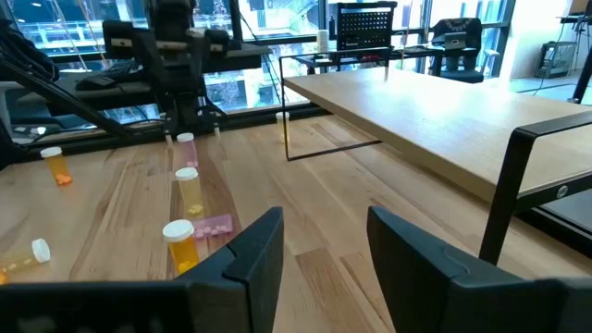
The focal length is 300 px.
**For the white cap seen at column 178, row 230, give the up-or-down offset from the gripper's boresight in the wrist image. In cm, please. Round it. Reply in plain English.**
The white cap seen at column 178, row 230 is 10 cm down.

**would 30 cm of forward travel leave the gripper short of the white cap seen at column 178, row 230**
Nope.

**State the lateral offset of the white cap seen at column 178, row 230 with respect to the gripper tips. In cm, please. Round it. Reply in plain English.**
Probably 12 cm left.

